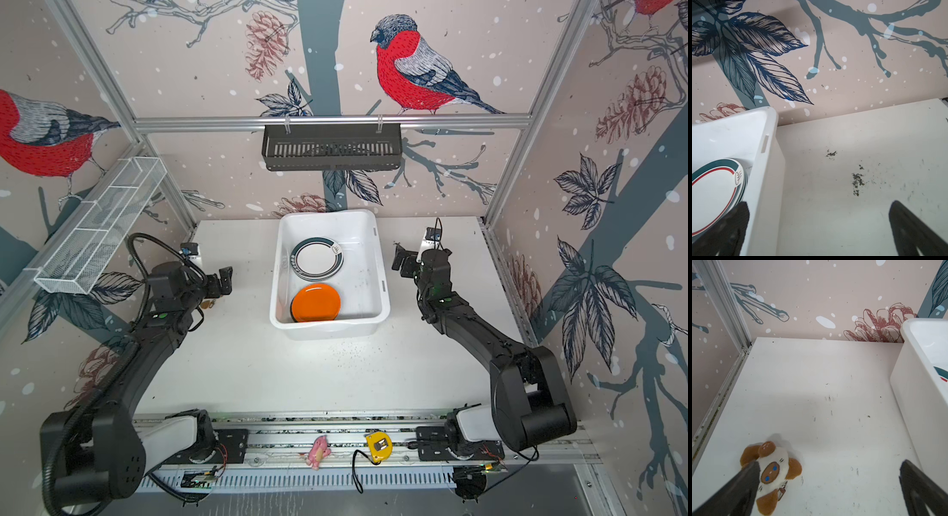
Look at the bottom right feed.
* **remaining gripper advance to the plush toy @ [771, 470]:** 8.6 cm.
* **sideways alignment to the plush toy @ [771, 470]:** Left by 8.9 cm.
